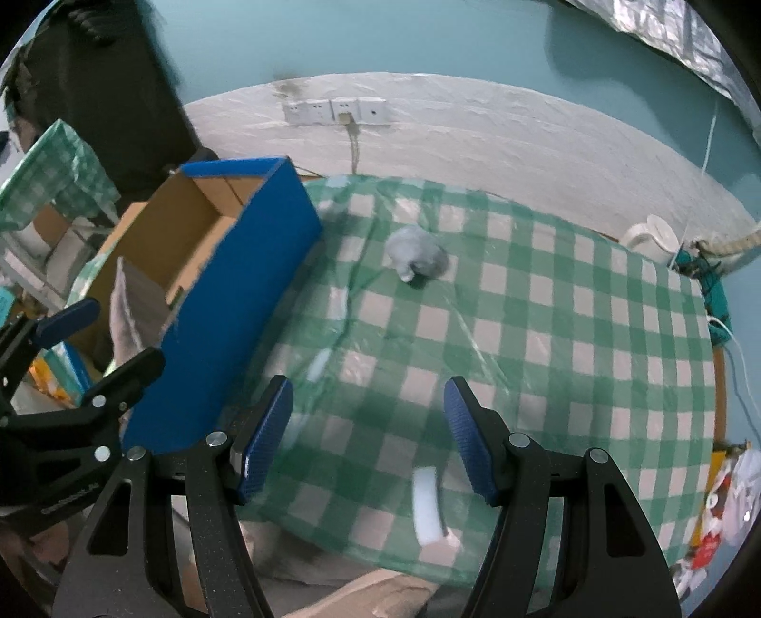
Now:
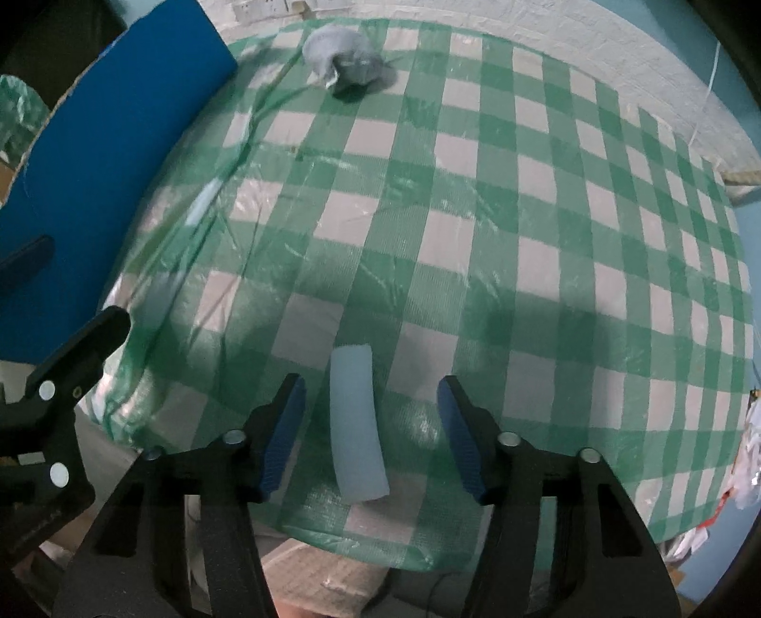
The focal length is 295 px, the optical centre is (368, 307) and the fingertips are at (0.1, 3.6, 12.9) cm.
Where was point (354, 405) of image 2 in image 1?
[425, 493]
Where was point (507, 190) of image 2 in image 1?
[517, 361]
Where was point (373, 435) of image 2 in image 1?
[437, 510]
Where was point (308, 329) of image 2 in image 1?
[397, 455]
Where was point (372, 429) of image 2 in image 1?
[437, 507]
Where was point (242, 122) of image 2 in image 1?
[340, 299]
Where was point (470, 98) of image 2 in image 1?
[499, 281]
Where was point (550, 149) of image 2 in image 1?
[551, 318]
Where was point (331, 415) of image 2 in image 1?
[413, 501]
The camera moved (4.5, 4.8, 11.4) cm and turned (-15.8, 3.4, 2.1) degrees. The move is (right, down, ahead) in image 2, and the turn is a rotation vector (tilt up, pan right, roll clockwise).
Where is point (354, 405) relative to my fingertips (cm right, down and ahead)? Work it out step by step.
Match in image 1: (425, 493)
Lens distortion: too large to triangulate
Depth ≈ 11.9 cm
Right of the camera ≈ -0.6 cm
Down from the camera ≈ 4.1 cm
Offset = (right, down, depth) − fingertips = (-0.6, 4.1, 11.9) − (0.1, 3.6, 12.9) = (-0.7, 0.5, -1.0) cm
Between the fingers? yes
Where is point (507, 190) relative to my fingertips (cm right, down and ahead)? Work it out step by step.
Match in image 1: (517, 361)
Lens distortion: too large to triangulate
Depth ≈ 16.2 cm
Right of the camera ≈ 8.8 cm
Down from the camera ≈ -7.5 cm
Offset = (right, down, depth) − fingertips = (8.8, -7.5, 16.2) − (0.1, 3.6, 12.9) = (8.7, -11.1, 3.3) cm
Between the fingers? no
